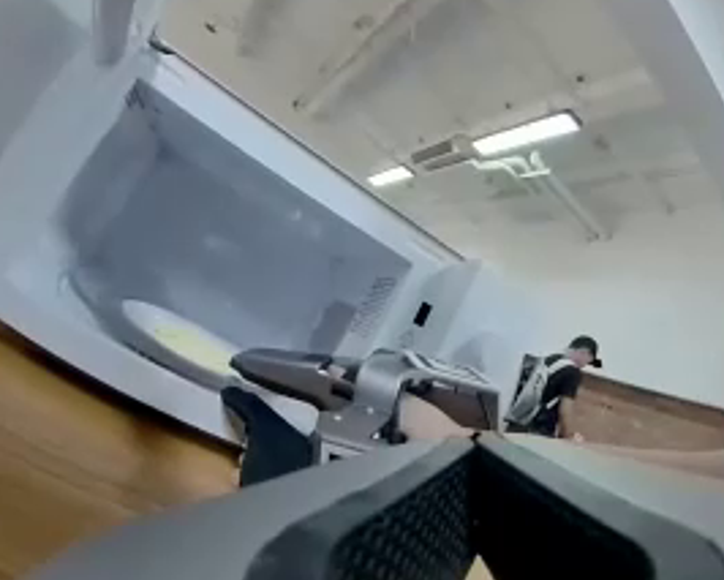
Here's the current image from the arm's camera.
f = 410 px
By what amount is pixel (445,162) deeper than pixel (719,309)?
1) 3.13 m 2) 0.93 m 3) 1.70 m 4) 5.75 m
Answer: 3)
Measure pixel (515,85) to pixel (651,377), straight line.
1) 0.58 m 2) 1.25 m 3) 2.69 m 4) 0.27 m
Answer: 3)
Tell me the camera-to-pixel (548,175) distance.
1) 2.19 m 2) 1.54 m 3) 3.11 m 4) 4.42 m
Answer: 3)
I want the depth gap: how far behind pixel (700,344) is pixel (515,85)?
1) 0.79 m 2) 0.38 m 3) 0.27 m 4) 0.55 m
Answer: 1)
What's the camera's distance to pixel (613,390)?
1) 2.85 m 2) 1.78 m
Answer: 1)
